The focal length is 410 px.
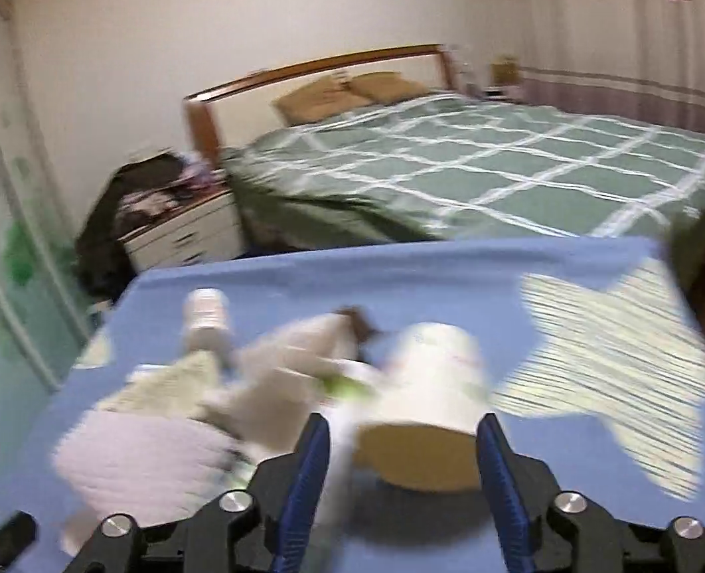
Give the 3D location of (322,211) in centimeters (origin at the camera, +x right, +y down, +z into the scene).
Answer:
(-9.9, -24.0, 129.5)

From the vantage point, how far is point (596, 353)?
0.256 metres

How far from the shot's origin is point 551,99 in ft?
8.878

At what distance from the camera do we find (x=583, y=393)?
232 mm

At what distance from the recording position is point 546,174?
3.541 ft

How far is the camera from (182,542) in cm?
6.7

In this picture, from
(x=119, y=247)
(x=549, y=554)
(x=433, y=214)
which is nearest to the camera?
(x=549, y=554)

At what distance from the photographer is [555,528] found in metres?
0.063

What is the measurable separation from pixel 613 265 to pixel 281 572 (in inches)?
14.42

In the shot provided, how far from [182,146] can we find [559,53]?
271.3 centimetres

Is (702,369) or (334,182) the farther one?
(334,182)

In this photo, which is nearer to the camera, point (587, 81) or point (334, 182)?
point (334, 182)

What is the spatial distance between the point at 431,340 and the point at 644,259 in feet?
0.794

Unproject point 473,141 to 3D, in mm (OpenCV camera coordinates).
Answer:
(480, -606, 1551)

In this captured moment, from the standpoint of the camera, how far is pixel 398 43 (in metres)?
2.559

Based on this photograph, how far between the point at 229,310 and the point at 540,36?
3.294 m

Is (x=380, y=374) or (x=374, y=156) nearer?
(x=380, y=374)

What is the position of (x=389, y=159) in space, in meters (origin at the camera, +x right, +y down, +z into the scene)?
(0.130, -0.481, 1.490)

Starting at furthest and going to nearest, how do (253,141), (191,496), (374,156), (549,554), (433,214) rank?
(253,141)
(374,156)
(433,214)
(191,496)
(549,554)

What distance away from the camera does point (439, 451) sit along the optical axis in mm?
183

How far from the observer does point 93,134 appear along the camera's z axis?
182.9 cm

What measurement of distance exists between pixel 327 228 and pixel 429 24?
234.6 cm

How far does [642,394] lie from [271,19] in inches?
104.27
